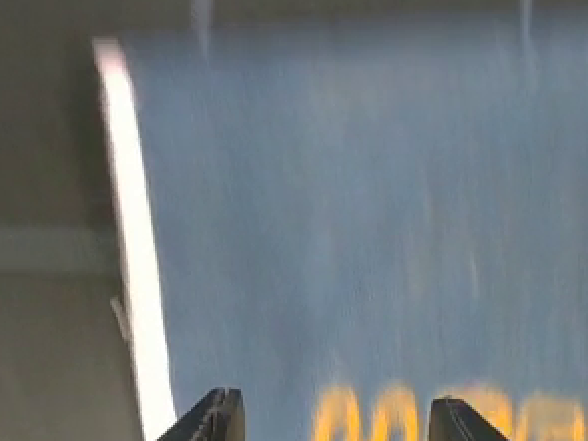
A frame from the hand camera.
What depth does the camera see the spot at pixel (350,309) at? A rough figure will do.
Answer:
About 0.25 m
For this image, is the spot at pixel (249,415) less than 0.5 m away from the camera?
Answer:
Yes
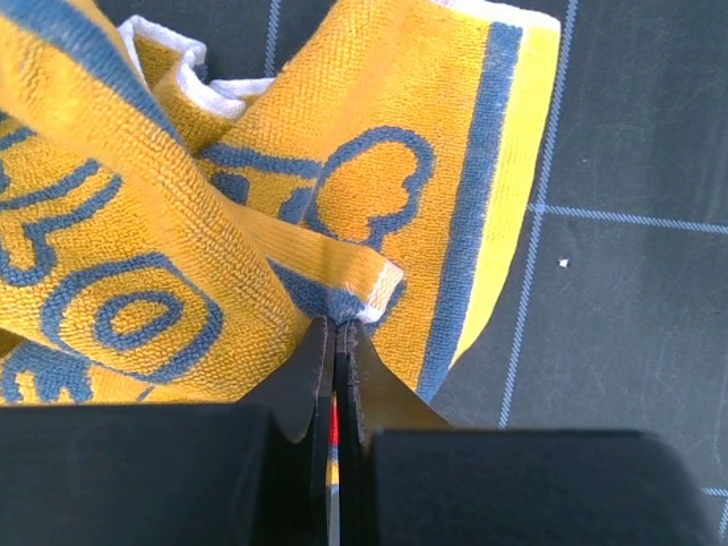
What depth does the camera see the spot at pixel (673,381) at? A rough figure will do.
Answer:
About 0.21 m
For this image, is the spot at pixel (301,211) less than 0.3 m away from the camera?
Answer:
Yes
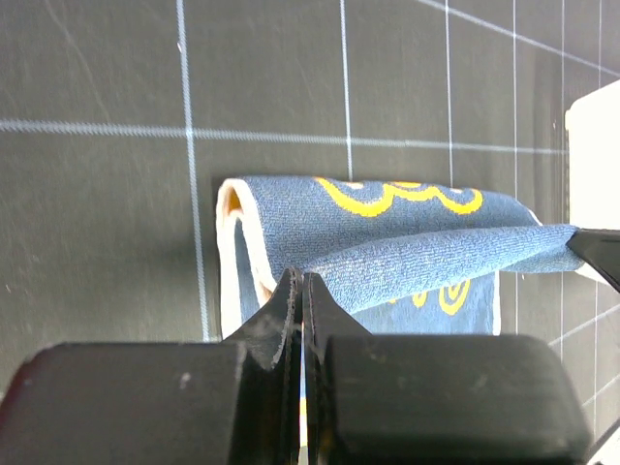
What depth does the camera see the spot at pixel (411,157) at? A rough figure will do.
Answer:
About 0.28 m
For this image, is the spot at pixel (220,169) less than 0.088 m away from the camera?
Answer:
No
